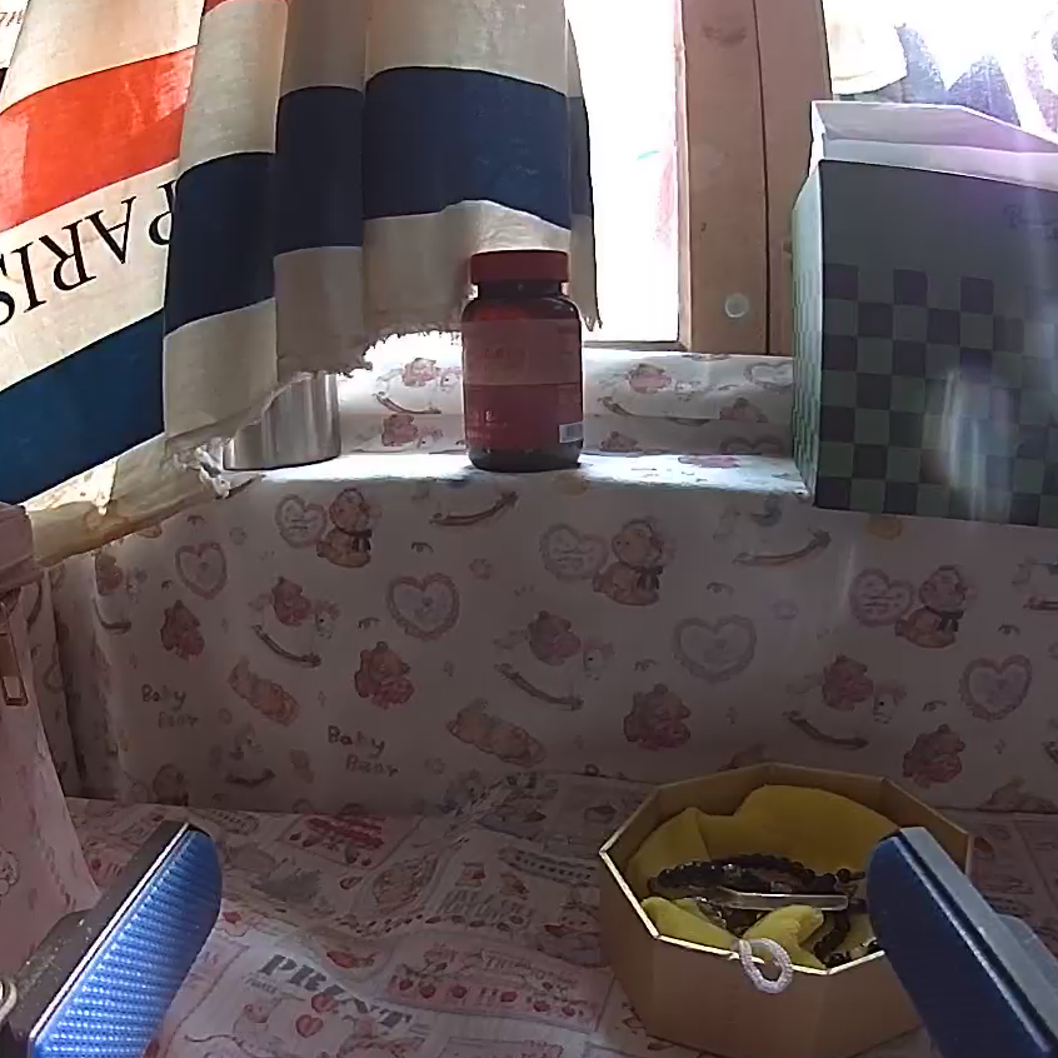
Input: If the green checkered box at (x=1003, y=349) marks the destination, how far should the red-brown bottle at (x=524, y=327) travel left/right, up/down and forward/back as the camera sees it? [m] Count right and down and forward as positive.
Output: 0.178, 0.029, -0.090
Input: Is the width of the red-brown bottle under 0.13 m? Yes or no?
Output: yes
